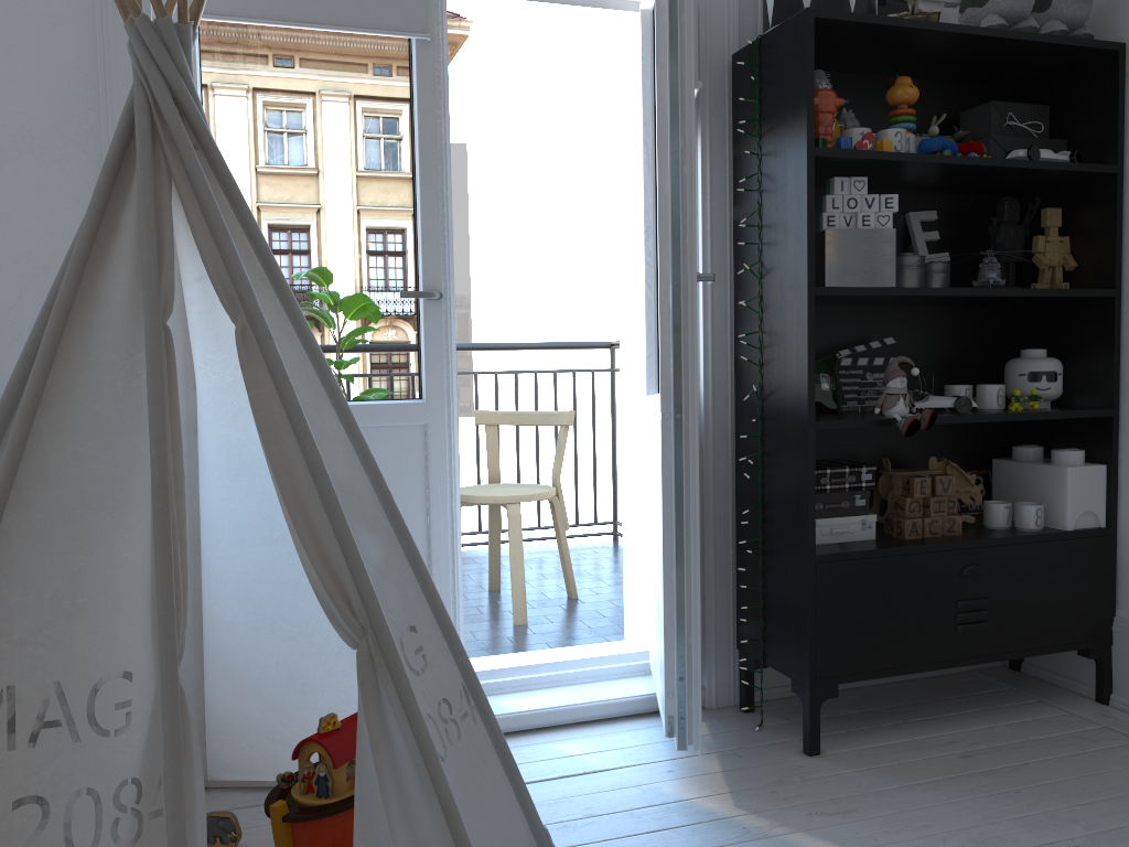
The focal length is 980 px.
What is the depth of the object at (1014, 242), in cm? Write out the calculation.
Opposite edges: (1035, 197), (1011, 286)
Real size ≈ 24.3 cm
Size in the image = √((1035 - 1011)² + (286 - 197)²) = 92 px
Distance = focal length × real size / size in the image = 980 × 24.3 / 92 = 258.8 cm
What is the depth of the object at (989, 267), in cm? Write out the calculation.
Opposite edges: (898, 283), (1065, 283)
Real size ≈ 42.7 cm
Size in the image = 1065 - 898 = 167 px
Distance = focal length × real size / size in the image = 980 × 42.7 / 167 = 250.6 cm
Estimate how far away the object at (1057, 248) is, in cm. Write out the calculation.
Opposite edges: (1054, 207), (1054, 288)
Real size ≈ 21.0 cm
Size in the image = 288 - 207 = 81 px
Distance = focal length × real size / size in the image = 980 × 21.0 / 81 = 254.1 cm
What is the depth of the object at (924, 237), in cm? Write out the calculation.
Opposite edges: (925, 210), (925, 257)
Real size ≈ 12.5 cm
Size in the image = 257 - 210 = 47 px
Distance = focal length × real size / size in the image = 980 × 12.5 / 47 = 260.6 cm
